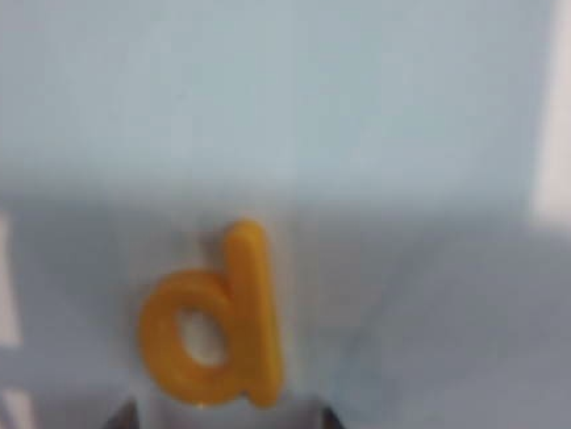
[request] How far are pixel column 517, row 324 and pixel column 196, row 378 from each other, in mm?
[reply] 54
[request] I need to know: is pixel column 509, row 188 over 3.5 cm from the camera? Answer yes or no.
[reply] Yes.
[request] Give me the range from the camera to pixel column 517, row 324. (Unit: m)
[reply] 0.096
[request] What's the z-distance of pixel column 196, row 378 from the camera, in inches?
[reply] 4.2
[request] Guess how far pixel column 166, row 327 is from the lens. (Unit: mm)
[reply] 104
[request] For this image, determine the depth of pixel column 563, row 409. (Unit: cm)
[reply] 10.0
